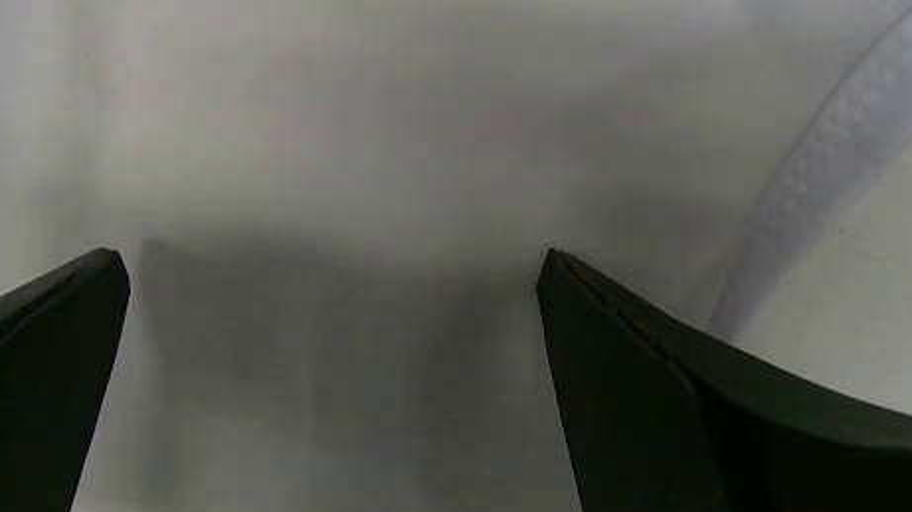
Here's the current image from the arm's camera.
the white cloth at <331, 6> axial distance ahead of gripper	3.6 centimeters
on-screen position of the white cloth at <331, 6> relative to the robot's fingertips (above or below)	above
